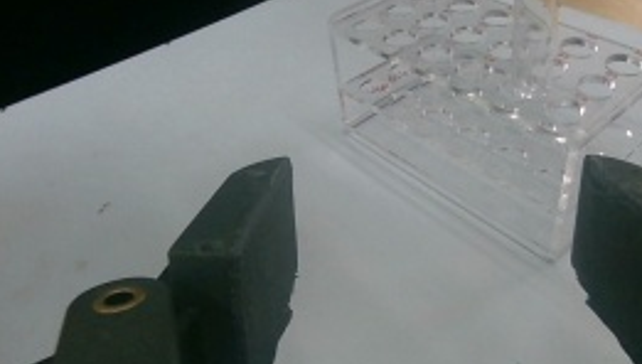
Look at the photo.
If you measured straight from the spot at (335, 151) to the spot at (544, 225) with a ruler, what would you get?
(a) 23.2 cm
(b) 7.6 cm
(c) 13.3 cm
c
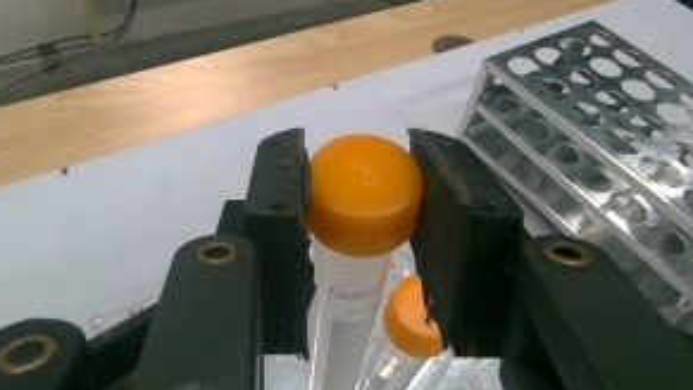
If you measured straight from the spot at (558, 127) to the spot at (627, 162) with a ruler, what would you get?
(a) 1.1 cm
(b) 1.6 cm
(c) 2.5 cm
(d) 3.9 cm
d
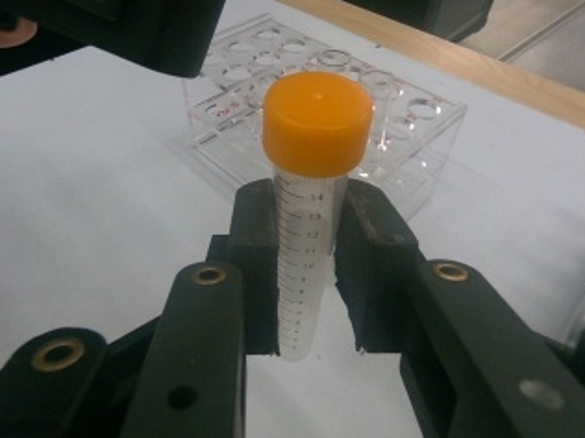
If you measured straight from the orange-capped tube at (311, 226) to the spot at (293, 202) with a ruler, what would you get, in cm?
0.8 cm
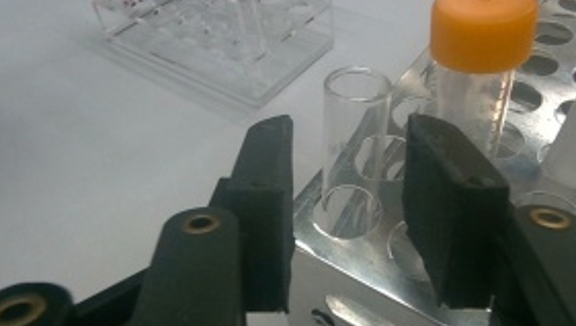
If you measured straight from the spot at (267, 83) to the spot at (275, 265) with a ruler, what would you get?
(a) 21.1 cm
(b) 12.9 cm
a
